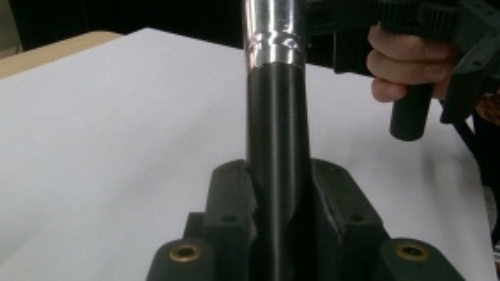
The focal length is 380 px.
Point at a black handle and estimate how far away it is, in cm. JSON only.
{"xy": [410, 110], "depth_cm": 26.0}
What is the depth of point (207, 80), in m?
0.479
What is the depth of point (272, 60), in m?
0.091
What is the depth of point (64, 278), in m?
0.218
